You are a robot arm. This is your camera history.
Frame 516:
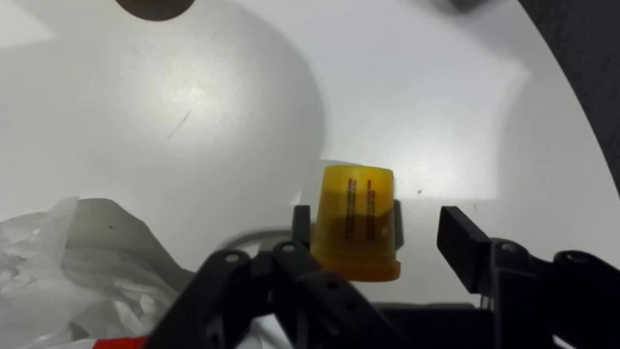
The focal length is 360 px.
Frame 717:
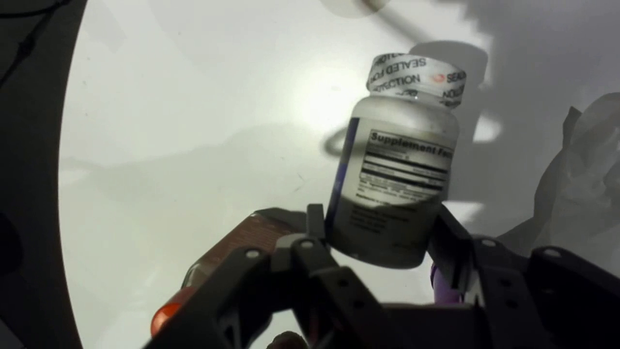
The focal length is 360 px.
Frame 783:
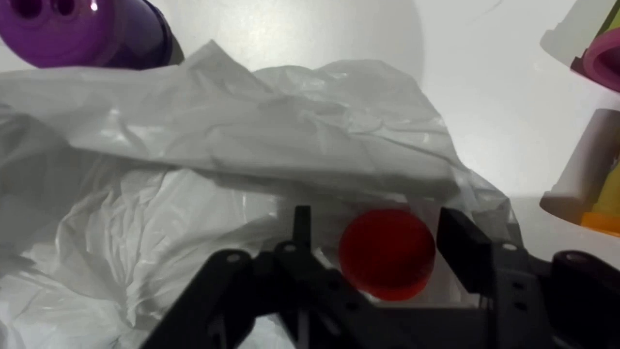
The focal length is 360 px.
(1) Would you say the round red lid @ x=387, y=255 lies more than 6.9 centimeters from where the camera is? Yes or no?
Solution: Yes
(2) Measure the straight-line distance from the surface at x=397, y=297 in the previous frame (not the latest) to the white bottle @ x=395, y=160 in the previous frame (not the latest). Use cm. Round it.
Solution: 15 centimeters
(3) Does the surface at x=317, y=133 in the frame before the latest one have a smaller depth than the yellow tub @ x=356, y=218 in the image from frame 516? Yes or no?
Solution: No
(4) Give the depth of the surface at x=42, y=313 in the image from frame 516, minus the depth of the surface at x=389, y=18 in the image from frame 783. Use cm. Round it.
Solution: -4 centimeters
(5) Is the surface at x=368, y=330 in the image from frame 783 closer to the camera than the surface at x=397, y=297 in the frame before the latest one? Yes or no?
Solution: Yes
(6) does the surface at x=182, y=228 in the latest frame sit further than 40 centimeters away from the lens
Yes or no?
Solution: No
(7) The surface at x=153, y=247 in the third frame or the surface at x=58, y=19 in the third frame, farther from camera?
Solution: The surface at x=153, y=247 in the third frame
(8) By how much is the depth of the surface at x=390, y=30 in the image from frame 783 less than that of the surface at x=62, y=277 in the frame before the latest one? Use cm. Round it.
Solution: 17 centimeters
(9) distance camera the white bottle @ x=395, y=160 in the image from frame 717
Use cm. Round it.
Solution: 13 centimeters
